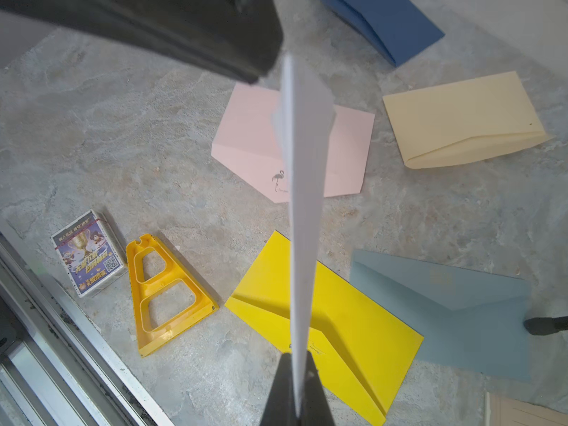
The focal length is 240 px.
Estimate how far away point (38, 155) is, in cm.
35.3
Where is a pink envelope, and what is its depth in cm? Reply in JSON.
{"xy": [246, 148], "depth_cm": 35.5}
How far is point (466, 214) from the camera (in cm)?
33.2
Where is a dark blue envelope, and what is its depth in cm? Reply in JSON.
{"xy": [391, 22], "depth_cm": 41.0}
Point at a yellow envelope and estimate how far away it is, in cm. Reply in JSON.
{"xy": [471, 120], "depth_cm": 36.6}
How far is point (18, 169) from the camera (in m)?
0.347
